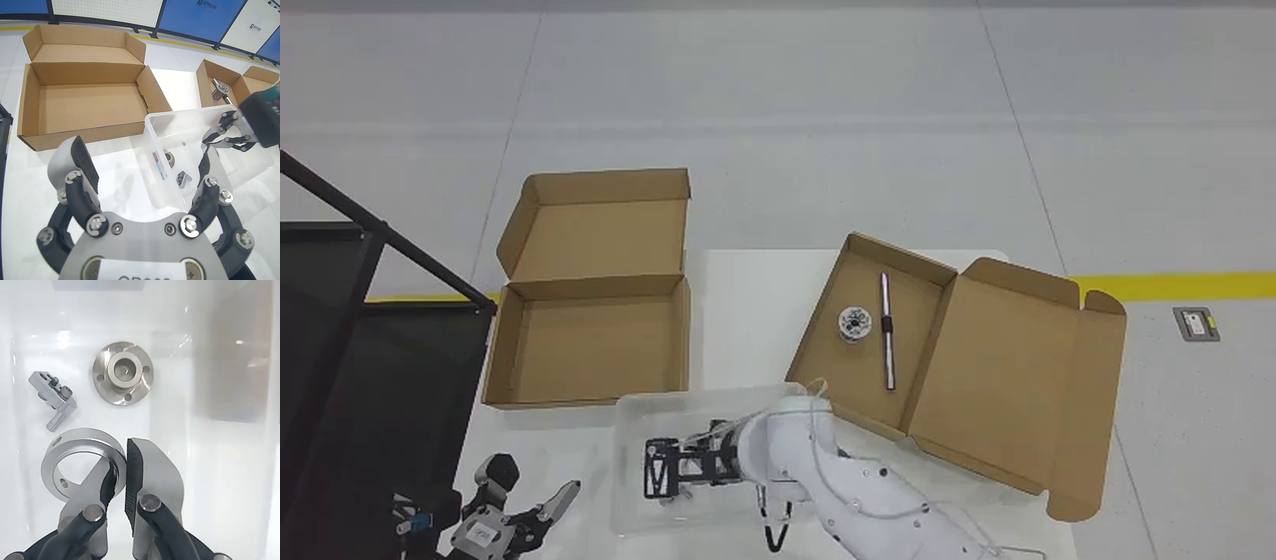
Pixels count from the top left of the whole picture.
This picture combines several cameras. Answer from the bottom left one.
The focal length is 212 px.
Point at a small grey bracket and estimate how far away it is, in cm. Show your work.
Pixel: (53, 395)
Endpoints: (45, 371), (63, 421)
Apparent span = √((63 − 45)² + (421 − 371)²) = 53 px
Actual span ≈ 4.5 cm
Depth = focal length × actual span / apparent span = 212 × 4.5 / 53 = 18.0 cm
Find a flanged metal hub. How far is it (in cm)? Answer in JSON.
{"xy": [122, 372], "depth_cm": 18.5}
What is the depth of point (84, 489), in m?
0.10
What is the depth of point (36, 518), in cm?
21.0
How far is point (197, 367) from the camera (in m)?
0.20
